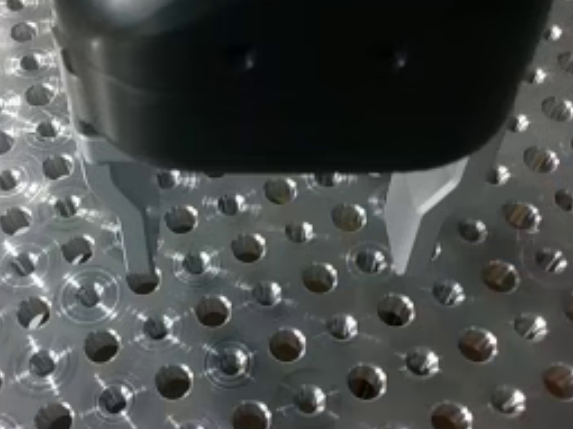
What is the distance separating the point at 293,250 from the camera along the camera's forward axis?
0.179 meters

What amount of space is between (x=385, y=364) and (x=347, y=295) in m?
0.020

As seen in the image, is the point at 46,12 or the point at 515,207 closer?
the point at 515,207

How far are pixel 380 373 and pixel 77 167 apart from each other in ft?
0.329

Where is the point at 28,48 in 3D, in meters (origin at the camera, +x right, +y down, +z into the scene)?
(-0.083, -0.053, 0.214)

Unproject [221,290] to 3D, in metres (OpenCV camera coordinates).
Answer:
(-0.017, 0.019, 0.173)

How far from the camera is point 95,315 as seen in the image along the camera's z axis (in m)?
0.168

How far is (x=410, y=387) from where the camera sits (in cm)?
16.2

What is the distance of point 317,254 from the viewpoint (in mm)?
179

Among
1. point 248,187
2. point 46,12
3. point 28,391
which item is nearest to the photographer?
point 28,391

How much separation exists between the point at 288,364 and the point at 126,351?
3.9 cm

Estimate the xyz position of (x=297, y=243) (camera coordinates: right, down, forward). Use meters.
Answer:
(0.003, 0.008, 0.181)

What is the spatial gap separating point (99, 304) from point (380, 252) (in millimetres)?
73

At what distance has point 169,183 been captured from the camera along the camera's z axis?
0.190 m

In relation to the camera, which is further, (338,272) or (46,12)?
(46,12)

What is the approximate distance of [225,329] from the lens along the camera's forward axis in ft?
0.549

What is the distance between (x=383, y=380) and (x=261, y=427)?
0.031m

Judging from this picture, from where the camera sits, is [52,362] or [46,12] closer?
[52,362]

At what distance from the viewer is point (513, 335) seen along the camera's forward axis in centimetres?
17.0

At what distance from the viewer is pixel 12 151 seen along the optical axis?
19.3cm

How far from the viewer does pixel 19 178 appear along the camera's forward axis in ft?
0.619

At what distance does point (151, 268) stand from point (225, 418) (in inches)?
1.58

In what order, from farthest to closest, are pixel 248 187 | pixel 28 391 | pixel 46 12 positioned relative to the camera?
pixel 46 12 > pixel 248 187 > pixel 28 391
